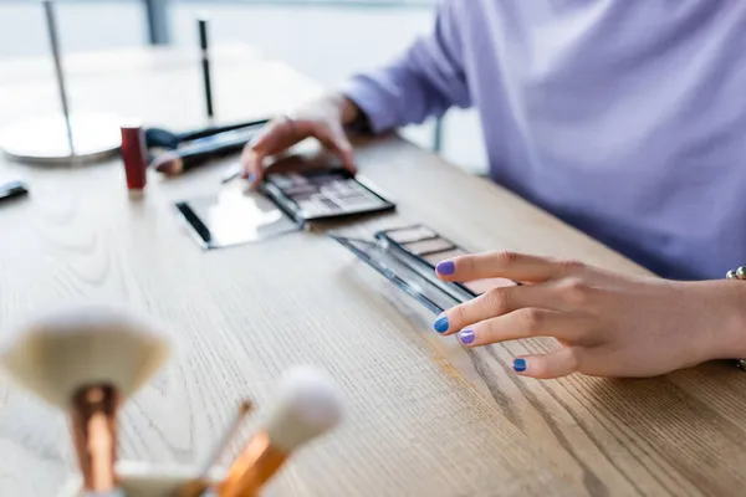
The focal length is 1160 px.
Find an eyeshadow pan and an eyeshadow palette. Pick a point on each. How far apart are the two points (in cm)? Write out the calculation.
Eyeshadow pan: at (429, 246), depth ~ 85.6 cm
Eyeshadow palette: at (418, 265), depth ~ 83.0 cm
Gap across the image ~ 1.6 cm
Depth gap = 85.6 - 83.0 = 2.6 cm
Total distance = sqrt(gap across the image**2 + depth gap**2) = sqrt(1.6**2 + 2.6**2) = 3.1 cm
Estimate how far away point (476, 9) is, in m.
1.114
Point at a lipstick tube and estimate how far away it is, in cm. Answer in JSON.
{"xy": [134, 158], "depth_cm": 93.7}
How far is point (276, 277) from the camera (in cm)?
81.9
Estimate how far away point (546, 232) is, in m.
0.904
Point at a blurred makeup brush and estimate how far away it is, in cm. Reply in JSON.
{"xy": [202, 150], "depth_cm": 101.4}
